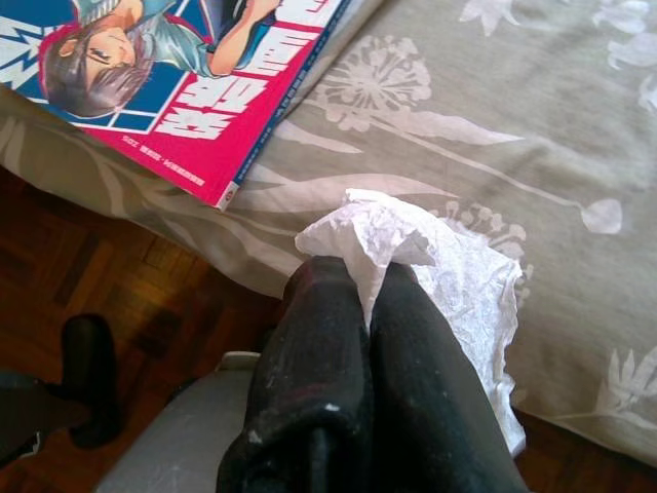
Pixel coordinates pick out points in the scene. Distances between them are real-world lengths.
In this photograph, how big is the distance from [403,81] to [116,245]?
0.700 m

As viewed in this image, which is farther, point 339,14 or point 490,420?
point 339,14

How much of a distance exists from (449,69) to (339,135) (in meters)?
0.071

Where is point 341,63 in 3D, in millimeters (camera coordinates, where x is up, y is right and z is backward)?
(97, 7, -224)

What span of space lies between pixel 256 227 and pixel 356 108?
0.092 meters

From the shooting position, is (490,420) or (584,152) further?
(584,152)

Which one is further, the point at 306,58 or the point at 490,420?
the point at 306,58

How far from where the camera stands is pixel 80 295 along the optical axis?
783 mm

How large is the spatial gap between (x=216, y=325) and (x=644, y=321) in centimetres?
66.5

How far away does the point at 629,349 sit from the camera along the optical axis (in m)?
0.248

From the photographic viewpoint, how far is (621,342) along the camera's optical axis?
0.812 feet

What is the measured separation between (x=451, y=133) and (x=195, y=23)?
0.484 feet

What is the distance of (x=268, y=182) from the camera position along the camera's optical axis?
229 mm

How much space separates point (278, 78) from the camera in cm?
21.9

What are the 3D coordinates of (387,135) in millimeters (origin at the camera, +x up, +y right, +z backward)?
(58, 33, -226)

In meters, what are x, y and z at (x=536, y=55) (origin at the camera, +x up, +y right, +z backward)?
(0.103, 0.116, -0.228)

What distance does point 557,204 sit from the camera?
230mm

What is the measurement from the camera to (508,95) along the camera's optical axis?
0.228m

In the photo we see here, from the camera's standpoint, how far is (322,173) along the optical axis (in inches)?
8.94

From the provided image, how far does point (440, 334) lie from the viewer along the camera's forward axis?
0.206 feet

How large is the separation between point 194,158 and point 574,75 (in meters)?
0.213
